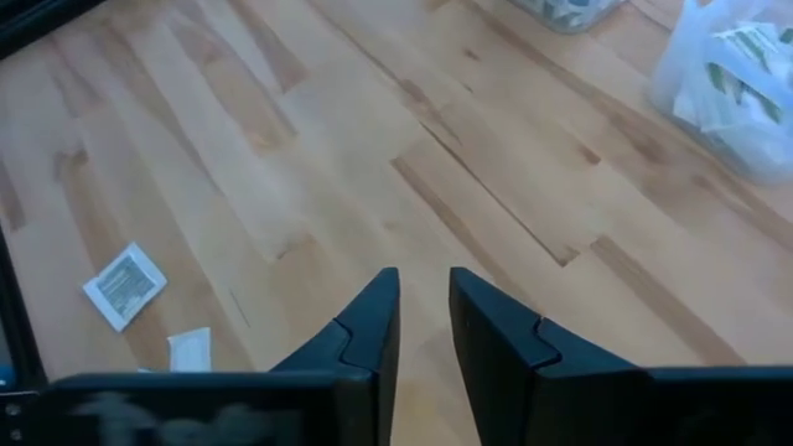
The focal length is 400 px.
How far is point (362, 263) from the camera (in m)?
0.312
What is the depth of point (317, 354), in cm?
6.2
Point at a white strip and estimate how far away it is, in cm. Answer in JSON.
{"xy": [191, 357], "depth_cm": 30.0}
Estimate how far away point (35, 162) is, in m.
0.396
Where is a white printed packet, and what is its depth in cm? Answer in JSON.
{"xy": [128, 284], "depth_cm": 32.9}
